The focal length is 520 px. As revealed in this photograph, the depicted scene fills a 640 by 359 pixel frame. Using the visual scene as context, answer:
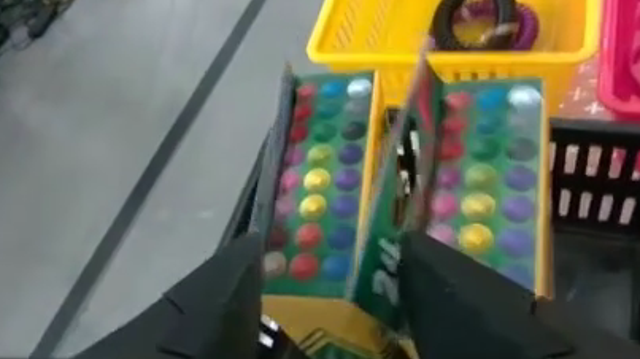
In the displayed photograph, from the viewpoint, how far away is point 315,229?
12.7 centimetres

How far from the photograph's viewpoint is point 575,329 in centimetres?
6.8

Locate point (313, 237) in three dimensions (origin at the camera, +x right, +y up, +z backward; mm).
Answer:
(-2, -14, -126)

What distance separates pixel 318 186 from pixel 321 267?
0.023 metres

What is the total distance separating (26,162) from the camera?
1.986 metres

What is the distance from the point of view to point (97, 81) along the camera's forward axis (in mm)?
2111

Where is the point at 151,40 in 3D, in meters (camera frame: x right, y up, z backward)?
(-0.725, 0.597, -2.145)

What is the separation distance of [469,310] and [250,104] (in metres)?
1.722

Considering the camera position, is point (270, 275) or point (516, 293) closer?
point (516, 293)

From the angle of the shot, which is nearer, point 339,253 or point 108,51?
point 339,253

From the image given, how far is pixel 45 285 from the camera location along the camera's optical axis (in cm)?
162.4

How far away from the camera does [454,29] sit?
10.64 inches

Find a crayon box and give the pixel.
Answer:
(410,189)

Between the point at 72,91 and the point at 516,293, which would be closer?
the point at 516,293

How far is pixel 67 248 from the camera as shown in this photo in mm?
1677

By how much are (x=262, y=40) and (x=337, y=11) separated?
5.709 ft

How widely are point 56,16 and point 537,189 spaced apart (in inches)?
114.38

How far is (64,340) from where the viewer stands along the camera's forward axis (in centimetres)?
148.7
